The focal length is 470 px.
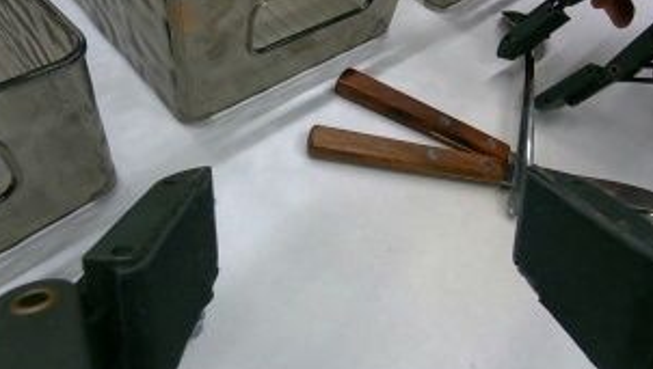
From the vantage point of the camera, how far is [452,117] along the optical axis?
248 millimetres

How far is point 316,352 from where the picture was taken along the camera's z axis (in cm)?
17.9

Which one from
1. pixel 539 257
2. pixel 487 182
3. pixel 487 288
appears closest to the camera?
pixel 539 257

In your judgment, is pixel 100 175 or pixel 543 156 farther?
pixel 543 156

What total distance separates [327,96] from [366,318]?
0.403 ft

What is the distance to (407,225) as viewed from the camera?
8.58 inches

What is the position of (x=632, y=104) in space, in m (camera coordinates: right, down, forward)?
(0.201, -0.053, 0.302)

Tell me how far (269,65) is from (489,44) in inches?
6.45

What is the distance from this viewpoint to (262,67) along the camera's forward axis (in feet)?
0.754

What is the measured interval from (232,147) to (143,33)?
64mm

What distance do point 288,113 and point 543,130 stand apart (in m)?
0.149

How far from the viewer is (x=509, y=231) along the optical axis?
226 millimetres

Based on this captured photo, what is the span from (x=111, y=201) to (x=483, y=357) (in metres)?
0.166

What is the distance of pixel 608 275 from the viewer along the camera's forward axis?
7.5cm

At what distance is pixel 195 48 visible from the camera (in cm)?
19.1

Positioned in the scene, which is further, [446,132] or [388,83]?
[388,83]

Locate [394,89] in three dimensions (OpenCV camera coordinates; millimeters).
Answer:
(37, -52, 252)

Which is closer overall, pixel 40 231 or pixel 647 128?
pixel 40 231

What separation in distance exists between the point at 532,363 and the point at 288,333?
0.100 m

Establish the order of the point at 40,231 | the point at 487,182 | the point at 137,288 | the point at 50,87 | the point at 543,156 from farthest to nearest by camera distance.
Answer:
the point at 543,156 > the point at 487,182 > the point at 40,231 > the point at 50,87 > the point at 137,288

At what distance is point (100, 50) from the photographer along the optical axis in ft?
0.804

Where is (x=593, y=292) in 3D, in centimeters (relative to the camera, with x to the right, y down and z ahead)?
(4.5, 1.8, 7.9)

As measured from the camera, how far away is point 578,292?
0.083 metres
